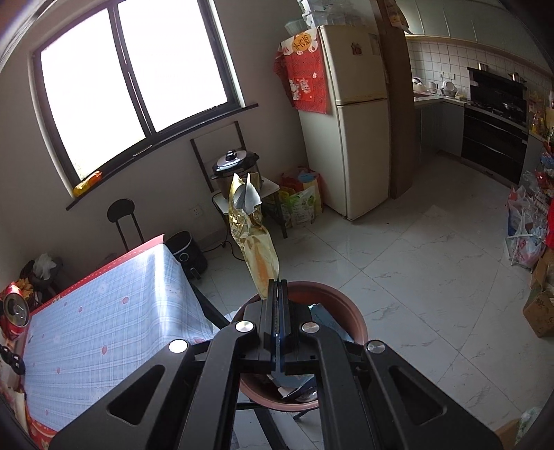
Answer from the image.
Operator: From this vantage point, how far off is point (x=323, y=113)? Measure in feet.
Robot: 3.8ft
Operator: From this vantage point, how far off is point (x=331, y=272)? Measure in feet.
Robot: 4.1ft
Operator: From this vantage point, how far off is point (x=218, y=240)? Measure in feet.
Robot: 5.6ft
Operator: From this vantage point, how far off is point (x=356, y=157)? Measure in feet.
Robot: 4.0ft
